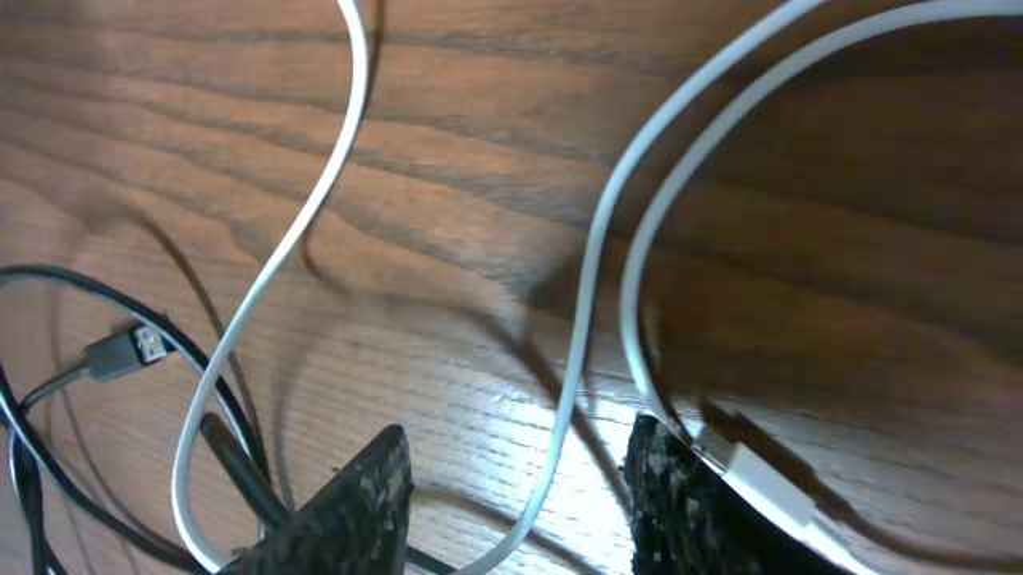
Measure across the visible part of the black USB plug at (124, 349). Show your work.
Physical size ~ 1.5 cm
Endpoints: (118, 334), (133, 371)
Size in the image = sqrt((133 - 118)**2 + (371 - 334)**2) = 40 px
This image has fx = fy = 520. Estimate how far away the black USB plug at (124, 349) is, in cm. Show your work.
Distance from the camera = focal length * physical size / size in the image = 520 * 1.5 / 40 = 19.5 cm
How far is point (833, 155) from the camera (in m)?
0.089
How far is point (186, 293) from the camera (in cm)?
17.1
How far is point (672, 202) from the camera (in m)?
0.101
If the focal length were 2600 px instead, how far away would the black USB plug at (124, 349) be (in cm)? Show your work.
Distance from the camera = focal length * physical size / size in the image = 2600 * 1.5 / 40 = 97.5 cm
